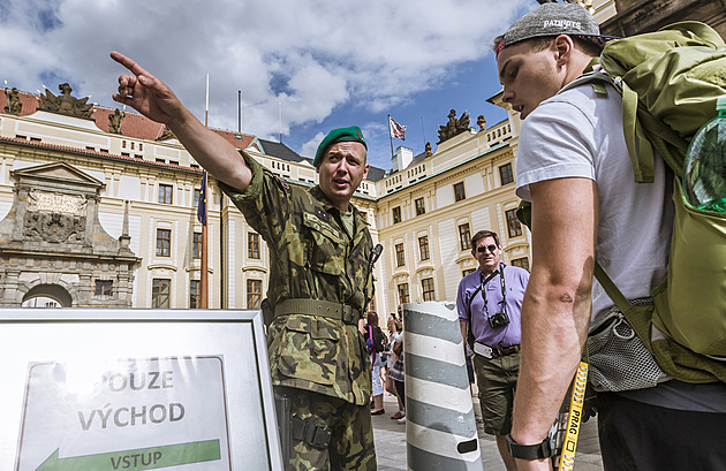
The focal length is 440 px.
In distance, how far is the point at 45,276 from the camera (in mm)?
21469

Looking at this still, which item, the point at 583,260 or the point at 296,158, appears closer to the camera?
the point at 583,260

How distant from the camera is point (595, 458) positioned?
3693 millimetres

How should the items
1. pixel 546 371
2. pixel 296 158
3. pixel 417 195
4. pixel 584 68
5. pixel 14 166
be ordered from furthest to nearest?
pixel 296 158
pixel 417 195
pixel 14 166
pixel 584 68
pixel 546 371

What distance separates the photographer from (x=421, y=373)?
2748mm

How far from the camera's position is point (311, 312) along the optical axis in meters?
1.90

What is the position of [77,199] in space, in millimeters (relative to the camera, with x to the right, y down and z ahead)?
(-14883, -1864, 23172)

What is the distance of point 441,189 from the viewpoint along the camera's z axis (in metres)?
27.7

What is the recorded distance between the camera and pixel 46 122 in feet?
78.0

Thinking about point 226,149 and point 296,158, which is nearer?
point 226,149

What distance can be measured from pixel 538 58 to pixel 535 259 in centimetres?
74

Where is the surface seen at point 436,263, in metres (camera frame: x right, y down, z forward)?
(4.43, 1.67, 26.89)

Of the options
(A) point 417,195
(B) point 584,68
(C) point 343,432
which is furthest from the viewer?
(A) point 417,195

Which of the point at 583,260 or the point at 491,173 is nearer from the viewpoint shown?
the point at 583,260

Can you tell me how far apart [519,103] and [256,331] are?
43.7 inches

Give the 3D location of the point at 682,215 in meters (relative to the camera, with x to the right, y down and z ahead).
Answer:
(0.64, -0.04, 0.88)

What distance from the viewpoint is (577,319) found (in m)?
0.99

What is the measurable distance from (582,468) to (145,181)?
25.8m

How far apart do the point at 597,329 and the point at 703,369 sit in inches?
9.2

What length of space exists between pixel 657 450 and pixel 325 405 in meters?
1.14

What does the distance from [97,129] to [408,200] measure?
19056 mm

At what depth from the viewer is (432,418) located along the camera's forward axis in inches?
104

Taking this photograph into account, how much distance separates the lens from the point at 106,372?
0.92 metres
